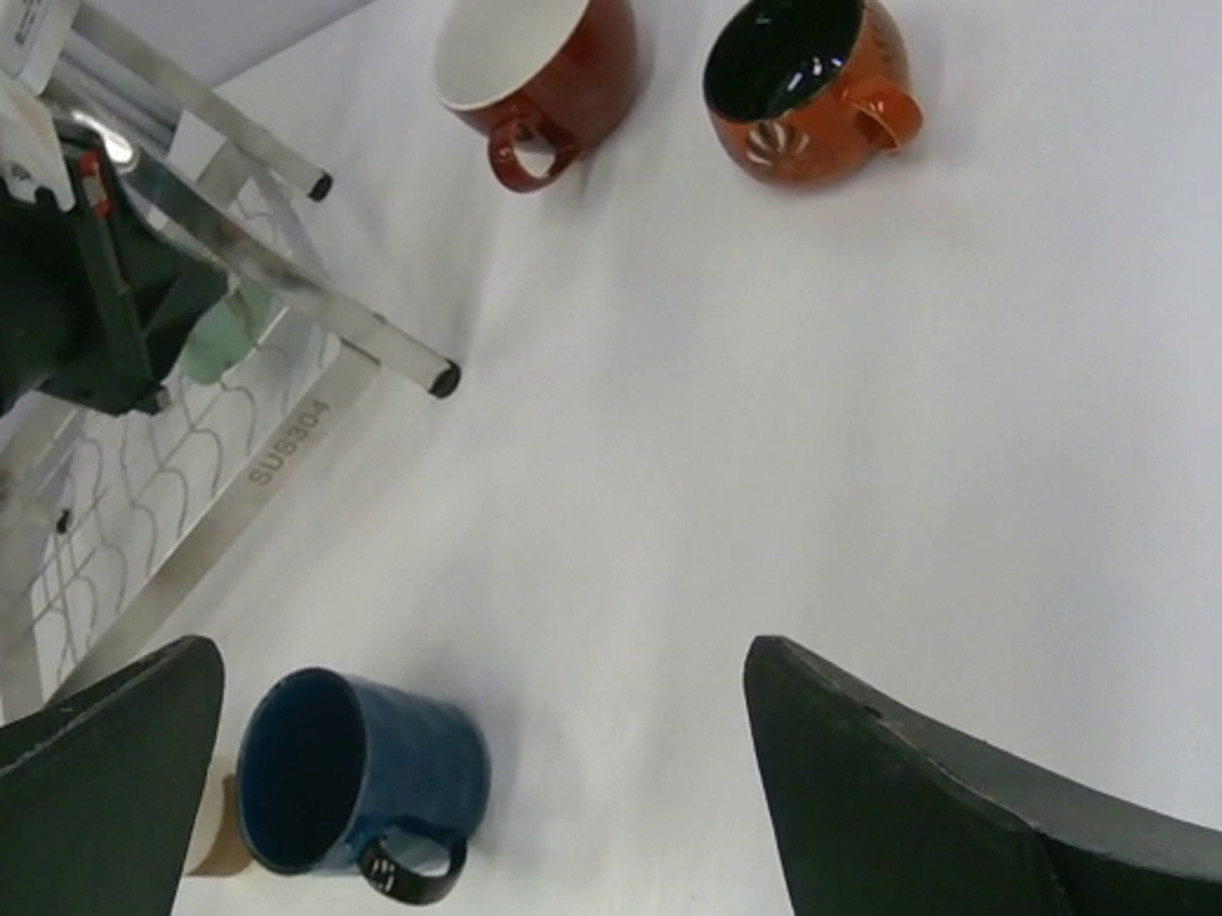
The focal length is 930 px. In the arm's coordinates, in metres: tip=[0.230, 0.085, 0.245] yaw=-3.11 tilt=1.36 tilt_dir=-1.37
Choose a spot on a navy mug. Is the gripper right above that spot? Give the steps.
Navy mug: at (323, 766)
Going straight down, the gripper lands at: (916, 808)
Offset right in the image: about -0.265 m
Offset up in the image: about 0.038 m
Image right, in the arm's axes = (cos(yaw), sin(yaw)) = (cos(-3.11), sin(-3.11)) = (-1.000, -0.032)
Image up, in the arm's axes = (-sin(yaw), cos(yaw)) = (0.032, -1.000)
Move = offset right * image right + offset up * image up = -0.265 * (-1.000, -0.032) + 0.038 * (0.032, -1.000) = (0.266, -0.030) m
Goal = tip + move = (0.230, 0.085) + (0.266, -0.030) = (0.496, 0.055) m
Distance to move = sqrt(0.266^2 + (-0.030)^2) = 0.268 m
Lined up (within 0.02 m)? 0.268 >= 0.02, so no
